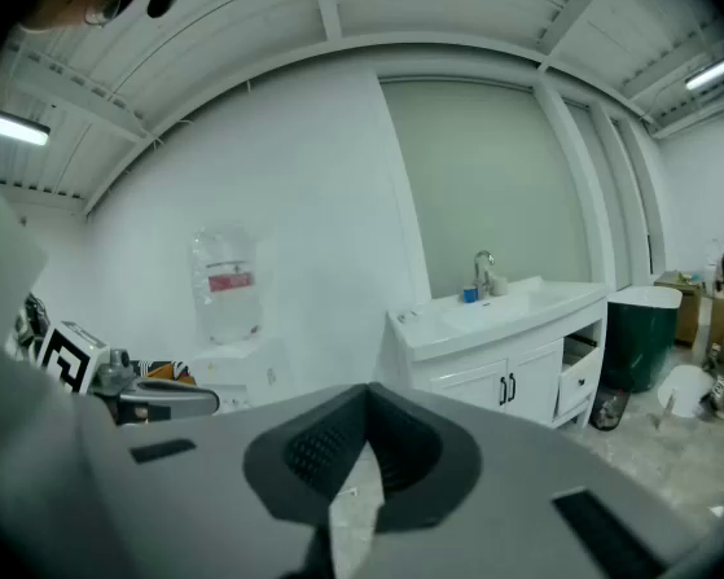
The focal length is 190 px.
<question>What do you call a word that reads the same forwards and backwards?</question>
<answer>A word that reads the same in both directions is called a palindrome.</answer>
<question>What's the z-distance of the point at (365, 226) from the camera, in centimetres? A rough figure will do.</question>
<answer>104 cm</answer>
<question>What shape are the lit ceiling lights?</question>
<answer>Long and straight, like bars</answer>
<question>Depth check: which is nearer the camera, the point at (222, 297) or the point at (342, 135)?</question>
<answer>the point at (222, 297)</answer>
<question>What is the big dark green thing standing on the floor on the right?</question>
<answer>A large bin</answer>
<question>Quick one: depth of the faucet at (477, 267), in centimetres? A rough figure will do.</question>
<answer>96 cm</answer>
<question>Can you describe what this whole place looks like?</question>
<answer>It is a white-walled room with exposed beams on the ceiling and bright strip lights. A white vanity with a basin stands against the far wall, with various items and containers around the sides. A grey gripper with dark jaws fills the bottom of the view.</answer>
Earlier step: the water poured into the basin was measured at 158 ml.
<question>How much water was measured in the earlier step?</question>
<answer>158 ml</answer>
